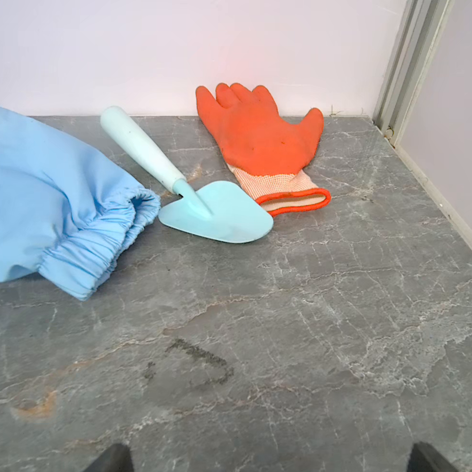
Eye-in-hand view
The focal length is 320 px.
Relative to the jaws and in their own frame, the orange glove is 0.00 m to the right, 0.05 m up and 0.26 m forward.
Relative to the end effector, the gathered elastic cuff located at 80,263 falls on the left.
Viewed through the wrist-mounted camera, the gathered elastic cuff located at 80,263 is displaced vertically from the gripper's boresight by 0.01 m up.
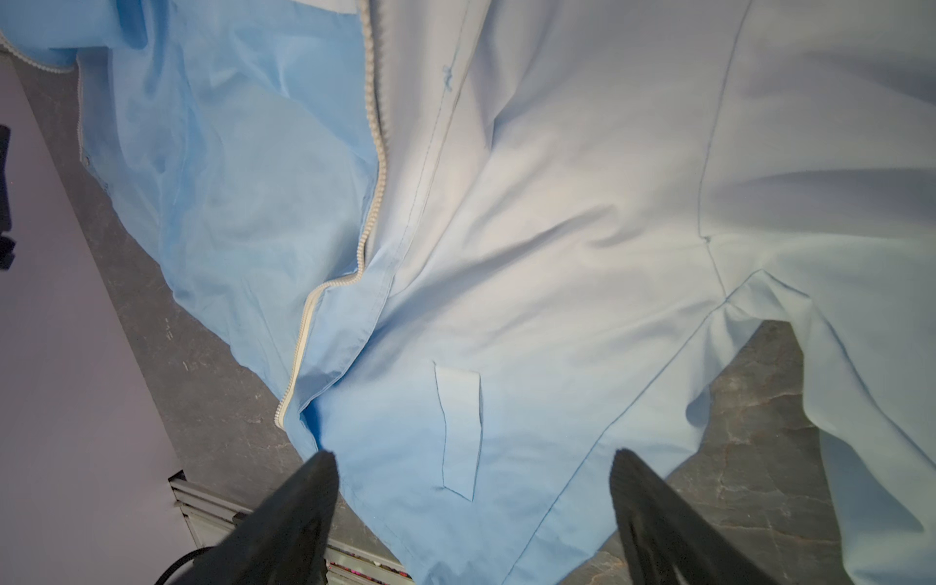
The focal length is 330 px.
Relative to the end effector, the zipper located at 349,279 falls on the left.
